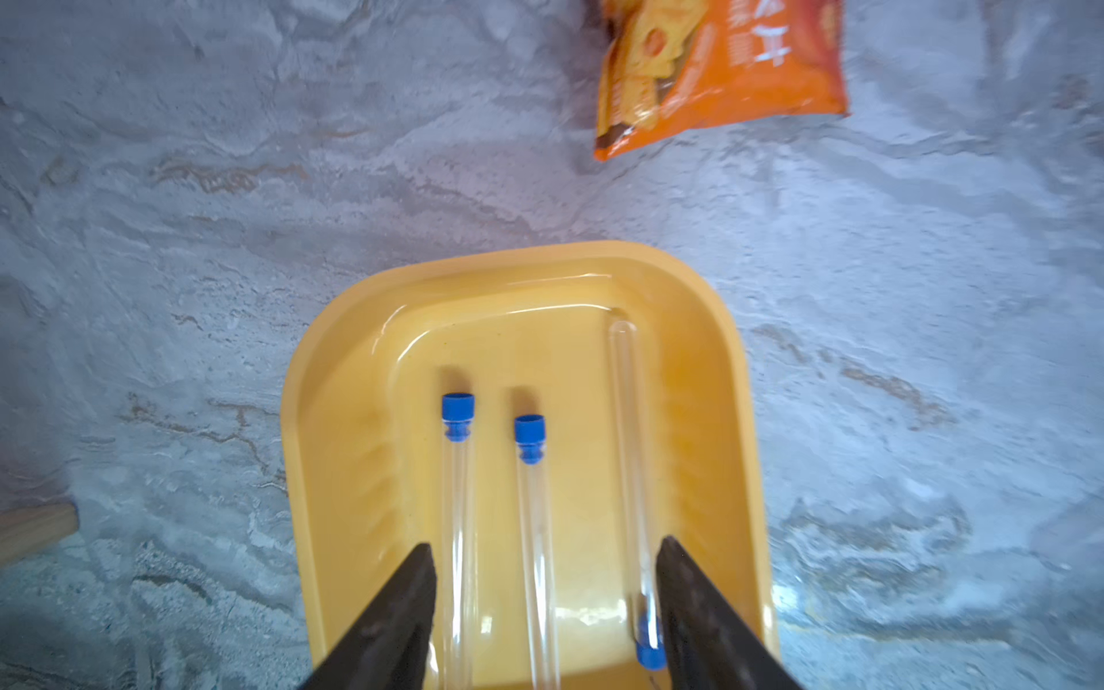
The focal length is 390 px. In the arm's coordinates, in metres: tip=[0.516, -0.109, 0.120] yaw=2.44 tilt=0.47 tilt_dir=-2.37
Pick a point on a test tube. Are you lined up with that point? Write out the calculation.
Test tube: pixel (526, 425)
Where the gripper would land: (538, 448)
Error right in the image ≈ -0.005 m
Error up in the image ≈ 0.011 m
Image right, in the arm's axes = (cos(yaw), sin(yaw)) = (cos(2.44), sin(2.44)) = (-0.764, 0.645)
Image up, in the arm's axes = (-sin(yaw), cos(yaw)) = (-0.645, -0.764)
Move = error right × image right + error up × image up = -0.005 × (-0.764, 0.645) + 0.011 × (-0.645, -0.764) = (-0.003, -0.012) m
Goal = tip + move = (0.516, -0.109) + (-0.003, -0.012) = (0.513, -0.121) m
Distance to move = √((-0.003)² + (-0.012)²) = 0.012 m
Lined up (within 0.02 m)? 0.012 < 0.02, so yes
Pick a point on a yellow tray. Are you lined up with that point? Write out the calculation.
Yellow tray: pixel (492, 326)
Where the gripper would land: (538, 448)
Error right in the image ≈ -0.022 m
Error up in the image ≈ 0.056 m
Image right, in the arm's axes = (cos(yaw), sin(yaw)) = (cos(2.44), sin(2.44)) = (-0.764, 0.645)
Image up, in the arm's axes = (-sin(yaw), cos(yaw)) = (-0.645, -0.764)
Move = error right × image right + error up × image up = -0.022 × (-0.764, 0.645) + 0.056 × (-0.645, -0.764) = (-0.019, -0.057) m
Goal = tip + move = (0.516, -0.109) + (-0.019, -0.057) = (0.497, -0.166) m
Distance to move = √((-0.019)² + (-0.057)²) = 0.060 m
Lined up (within 0.02 m)? 0.060 ≥ 0.02, so no
